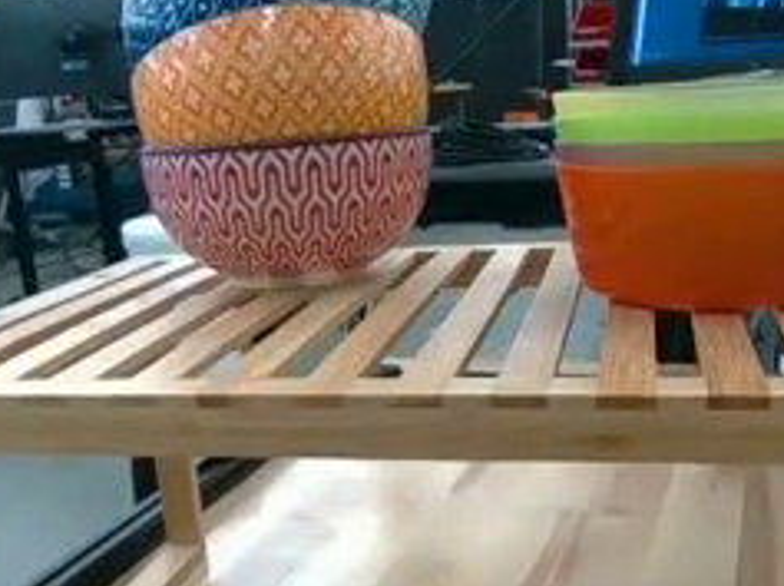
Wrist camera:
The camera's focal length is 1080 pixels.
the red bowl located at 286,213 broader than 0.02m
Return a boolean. true
